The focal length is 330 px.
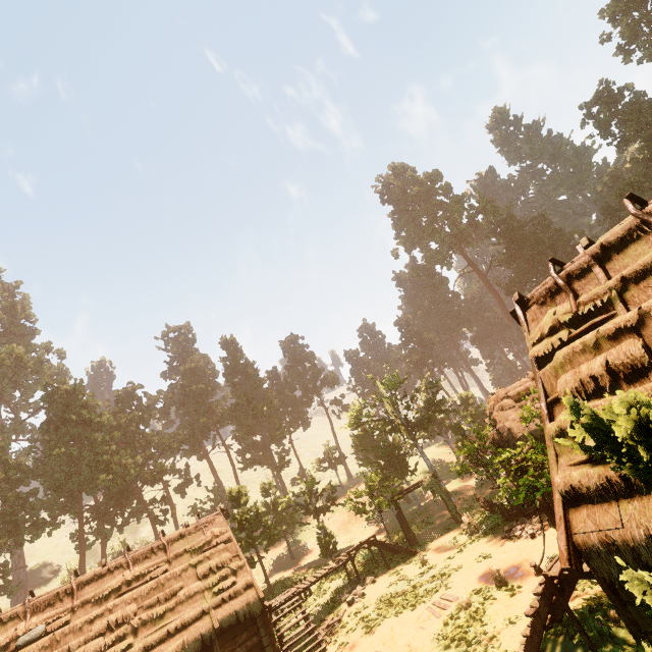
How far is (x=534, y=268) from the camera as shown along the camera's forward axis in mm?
52688

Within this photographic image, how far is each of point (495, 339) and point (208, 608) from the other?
6400 cm

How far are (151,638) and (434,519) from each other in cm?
2176

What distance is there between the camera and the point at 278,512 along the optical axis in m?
38.7

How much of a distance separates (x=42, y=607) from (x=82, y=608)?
6.04 feet

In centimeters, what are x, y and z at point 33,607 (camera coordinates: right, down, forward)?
(-1348, 1297, 1501)

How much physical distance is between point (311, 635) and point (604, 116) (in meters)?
72.5

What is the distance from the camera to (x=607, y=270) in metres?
7.42

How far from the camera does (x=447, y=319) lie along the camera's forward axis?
6706cm

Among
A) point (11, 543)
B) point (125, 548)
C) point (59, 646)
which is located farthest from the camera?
point (11, 543)

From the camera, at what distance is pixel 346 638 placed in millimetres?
14945

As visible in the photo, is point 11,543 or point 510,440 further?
point 11,543

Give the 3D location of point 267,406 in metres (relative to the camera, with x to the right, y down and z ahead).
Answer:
(-10.38, 14.35, 57.75)

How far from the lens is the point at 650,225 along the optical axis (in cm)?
663

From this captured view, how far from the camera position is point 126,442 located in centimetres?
4481

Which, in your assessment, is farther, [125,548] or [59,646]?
[125,548]

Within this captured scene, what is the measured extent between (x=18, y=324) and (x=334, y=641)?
234 ft

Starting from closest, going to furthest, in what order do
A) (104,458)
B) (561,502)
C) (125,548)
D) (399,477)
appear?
(561,502)
(125,548)
(399,477)
(104,458)

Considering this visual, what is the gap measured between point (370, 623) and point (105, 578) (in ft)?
43.1

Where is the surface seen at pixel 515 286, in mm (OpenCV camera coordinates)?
(31326, -6467, 53750)

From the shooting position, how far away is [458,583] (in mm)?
14664

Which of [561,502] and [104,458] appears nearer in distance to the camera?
[561,502]

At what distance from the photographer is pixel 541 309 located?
8578mm
